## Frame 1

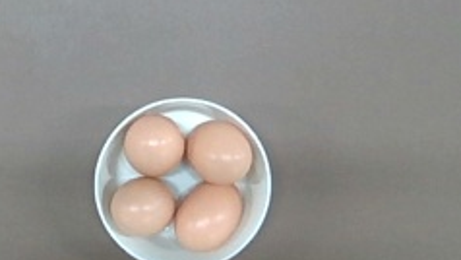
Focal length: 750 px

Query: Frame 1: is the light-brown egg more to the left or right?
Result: Left
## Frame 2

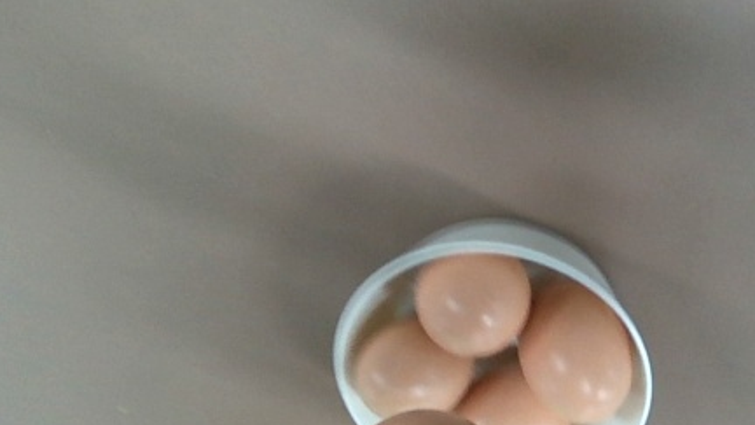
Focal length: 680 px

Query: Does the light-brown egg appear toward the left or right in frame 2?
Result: Right
